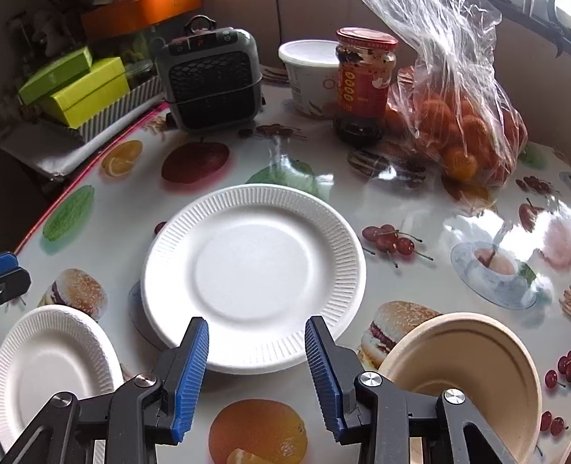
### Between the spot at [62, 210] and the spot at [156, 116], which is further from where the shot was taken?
spot at [156, 116]

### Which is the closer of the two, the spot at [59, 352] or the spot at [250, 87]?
spot at [59, 352]

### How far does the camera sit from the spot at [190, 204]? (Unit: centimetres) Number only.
25.9

